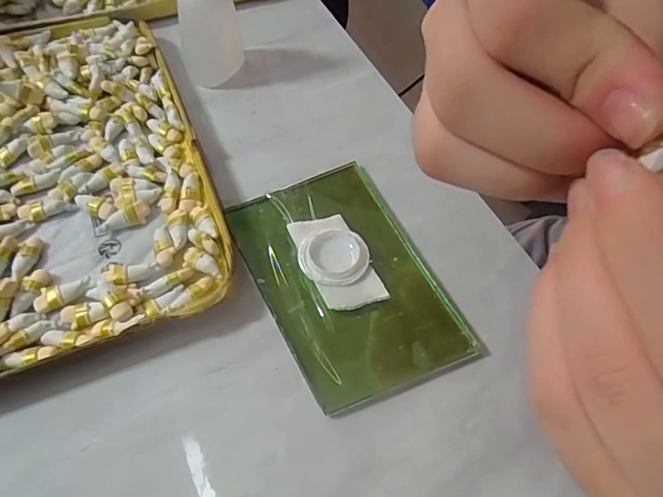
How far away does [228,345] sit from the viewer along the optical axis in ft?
0.623

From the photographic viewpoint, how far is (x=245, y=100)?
268 mm

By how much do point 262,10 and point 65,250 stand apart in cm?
20.2

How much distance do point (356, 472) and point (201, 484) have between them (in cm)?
5.1

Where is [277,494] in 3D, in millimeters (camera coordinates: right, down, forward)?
(-18, 80, 161)

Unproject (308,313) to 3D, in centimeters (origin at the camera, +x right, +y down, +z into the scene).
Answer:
(-0.9, 2.5, 19.3)

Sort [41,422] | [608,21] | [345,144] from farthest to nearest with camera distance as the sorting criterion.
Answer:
[345,144], [41,422], [608,21]

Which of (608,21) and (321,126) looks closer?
(608,21)

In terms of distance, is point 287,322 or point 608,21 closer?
point 608,21

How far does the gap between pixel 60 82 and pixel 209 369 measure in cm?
17.4

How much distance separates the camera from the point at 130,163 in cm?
22.8

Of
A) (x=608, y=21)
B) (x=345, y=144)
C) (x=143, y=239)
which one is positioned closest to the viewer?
(x=608, y=21)

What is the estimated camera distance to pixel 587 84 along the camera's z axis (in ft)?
0.345

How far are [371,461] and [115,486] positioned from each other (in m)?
0.084

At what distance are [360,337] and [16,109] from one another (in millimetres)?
205

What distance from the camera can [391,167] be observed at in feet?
0.798

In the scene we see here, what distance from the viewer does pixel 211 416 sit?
174 mm

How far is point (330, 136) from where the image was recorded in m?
0.257

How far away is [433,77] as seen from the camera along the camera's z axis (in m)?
0.122

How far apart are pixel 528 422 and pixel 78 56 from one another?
0.900 feet

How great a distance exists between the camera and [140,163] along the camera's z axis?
0.230m

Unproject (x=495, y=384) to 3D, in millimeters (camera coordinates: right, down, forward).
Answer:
(62, 51, 185)
